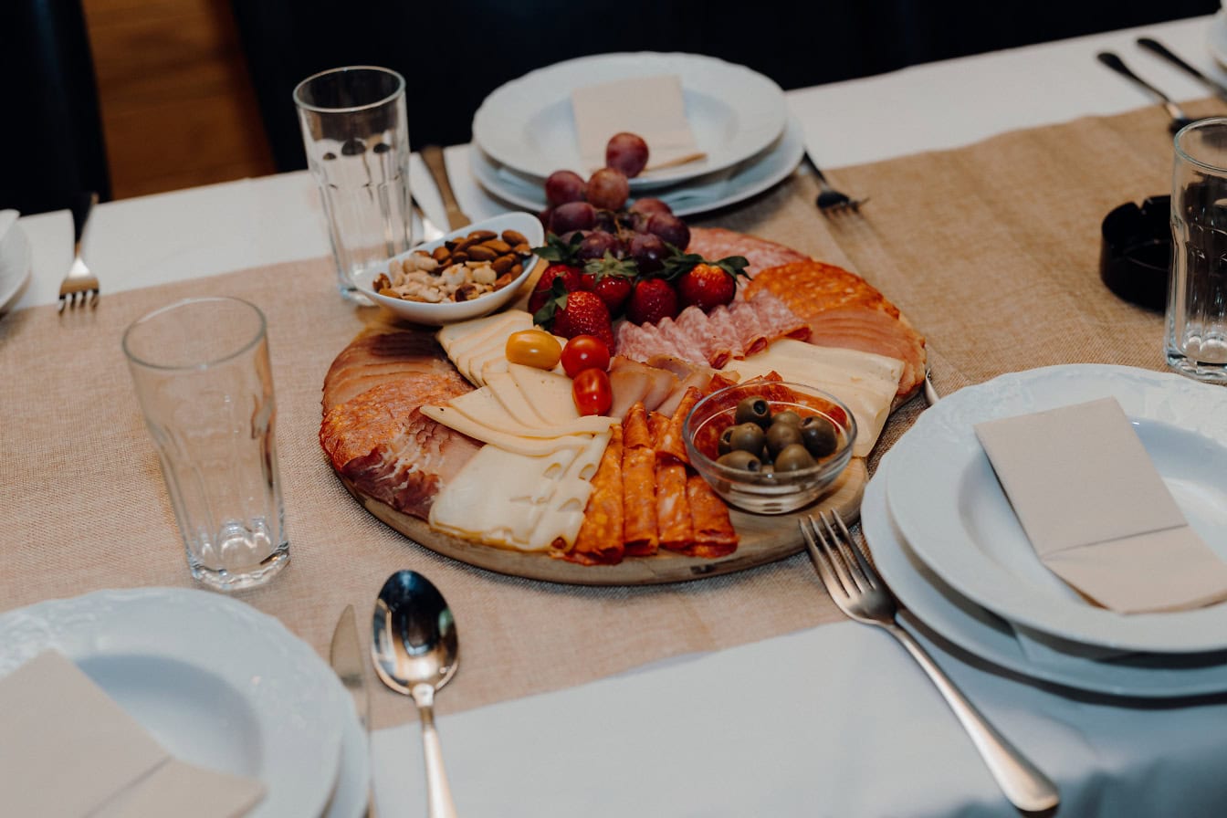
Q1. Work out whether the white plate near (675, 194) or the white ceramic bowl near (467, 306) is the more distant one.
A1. The white plate.

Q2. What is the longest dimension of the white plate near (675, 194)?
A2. 0.247 m.

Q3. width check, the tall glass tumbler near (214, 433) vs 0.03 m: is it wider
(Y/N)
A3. Y.

